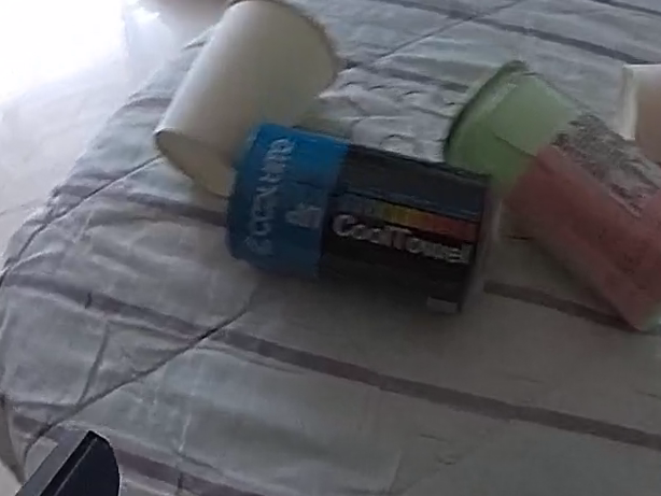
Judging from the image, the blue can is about 10.8 cm long.
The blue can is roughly 5.6 cm across.
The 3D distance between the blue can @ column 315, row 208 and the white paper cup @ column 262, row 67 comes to 8.8 cm.
